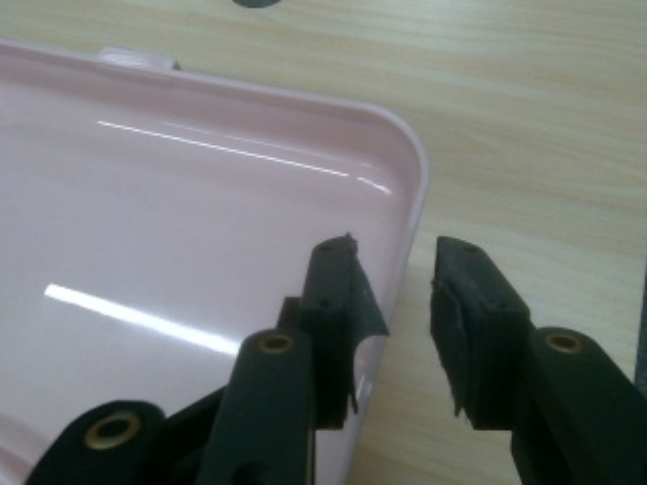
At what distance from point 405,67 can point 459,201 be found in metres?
0.088

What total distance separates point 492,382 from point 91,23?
346 mm

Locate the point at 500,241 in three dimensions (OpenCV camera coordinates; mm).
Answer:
(88, 0, 214)

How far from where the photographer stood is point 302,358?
0.221ft

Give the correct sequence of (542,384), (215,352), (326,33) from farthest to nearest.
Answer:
(326,33) → (215,352) → (542,384)

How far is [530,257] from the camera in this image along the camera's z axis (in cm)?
20.9

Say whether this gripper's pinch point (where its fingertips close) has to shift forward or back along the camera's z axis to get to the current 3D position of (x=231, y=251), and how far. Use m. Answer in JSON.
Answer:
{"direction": "forward", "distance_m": 0.094}

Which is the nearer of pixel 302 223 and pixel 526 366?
pixel 526 366

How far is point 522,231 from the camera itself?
213 millimetres

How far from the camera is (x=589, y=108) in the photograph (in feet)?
0.736

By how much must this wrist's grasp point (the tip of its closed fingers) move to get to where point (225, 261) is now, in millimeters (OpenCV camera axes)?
(-61, 2, 93)

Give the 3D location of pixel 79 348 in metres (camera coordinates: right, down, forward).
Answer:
(-0.109, 0.048, 0.204)

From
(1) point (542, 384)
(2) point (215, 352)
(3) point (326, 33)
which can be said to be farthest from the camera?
(3) point (326, 33)

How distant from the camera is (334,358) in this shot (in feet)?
0.249

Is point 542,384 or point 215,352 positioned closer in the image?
point 542,384

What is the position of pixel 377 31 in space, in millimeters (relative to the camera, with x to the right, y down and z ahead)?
(33, -128, 264)

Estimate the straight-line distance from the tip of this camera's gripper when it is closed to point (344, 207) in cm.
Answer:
9.2

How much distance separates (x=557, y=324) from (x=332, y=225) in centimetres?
11.5

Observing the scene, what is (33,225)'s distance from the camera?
0.228 m

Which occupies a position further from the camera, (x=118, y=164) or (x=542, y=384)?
(x=118, y=164)

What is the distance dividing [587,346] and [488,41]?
22.9cm

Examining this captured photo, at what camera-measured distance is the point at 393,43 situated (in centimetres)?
25.8

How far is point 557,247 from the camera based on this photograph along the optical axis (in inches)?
8.18

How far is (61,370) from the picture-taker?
20.2 centimetres

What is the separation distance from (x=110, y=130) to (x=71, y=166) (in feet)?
0.088

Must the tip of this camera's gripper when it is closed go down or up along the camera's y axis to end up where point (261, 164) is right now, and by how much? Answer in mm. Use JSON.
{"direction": "up", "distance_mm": 43}

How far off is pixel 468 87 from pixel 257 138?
0.121 meters
